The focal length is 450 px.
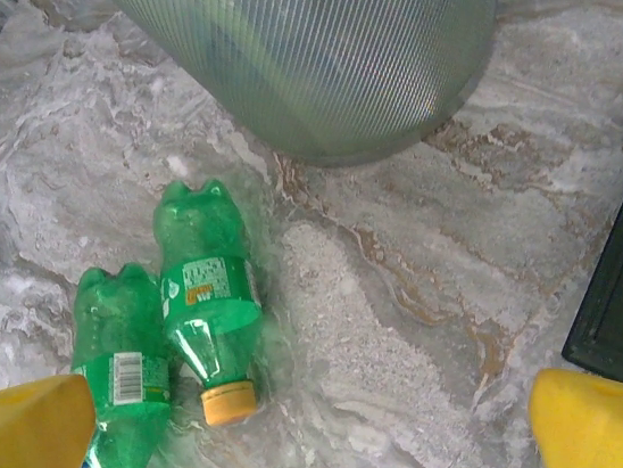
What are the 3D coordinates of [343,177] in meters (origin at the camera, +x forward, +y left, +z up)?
(0.326, -0.024, 0.042)

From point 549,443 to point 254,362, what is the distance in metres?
0.233

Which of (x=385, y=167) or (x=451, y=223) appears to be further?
(x=385, y=167)

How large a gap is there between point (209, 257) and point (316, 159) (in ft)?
0.358

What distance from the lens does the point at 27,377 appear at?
1.225 feet

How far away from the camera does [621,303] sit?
0.199m

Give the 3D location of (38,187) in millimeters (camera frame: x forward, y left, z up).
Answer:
(464, 290, 49)

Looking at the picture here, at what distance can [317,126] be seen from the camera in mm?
280

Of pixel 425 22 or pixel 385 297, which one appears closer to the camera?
pixel 425 22

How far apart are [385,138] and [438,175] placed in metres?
0.043

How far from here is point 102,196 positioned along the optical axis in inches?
16.48

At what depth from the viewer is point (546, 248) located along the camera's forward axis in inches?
10.09

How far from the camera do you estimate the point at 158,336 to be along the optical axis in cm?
30.1

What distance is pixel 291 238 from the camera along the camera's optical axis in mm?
323

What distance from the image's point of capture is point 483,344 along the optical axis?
9.89 inches

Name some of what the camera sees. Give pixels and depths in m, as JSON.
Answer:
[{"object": "bin", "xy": [317, 55], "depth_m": 0.222}, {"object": "green bottles", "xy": [209, 294], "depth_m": 0.264}]

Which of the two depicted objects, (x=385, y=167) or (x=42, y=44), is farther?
(x=42, y=44)

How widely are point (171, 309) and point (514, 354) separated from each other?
19.8 cm
